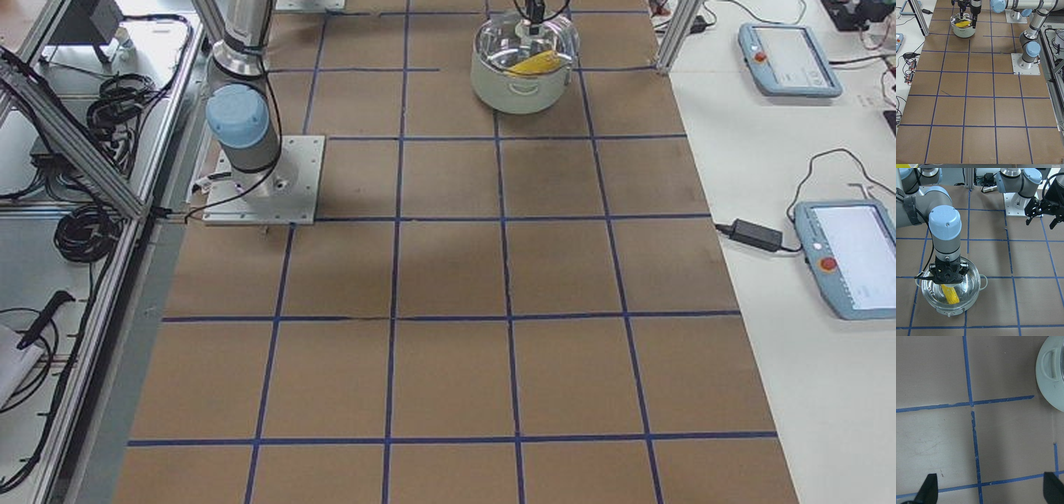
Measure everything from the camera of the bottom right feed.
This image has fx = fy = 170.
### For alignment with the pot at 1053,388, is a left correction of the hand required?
No

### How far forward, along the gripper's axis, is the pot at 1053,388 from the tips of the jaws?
26.3 centimeters

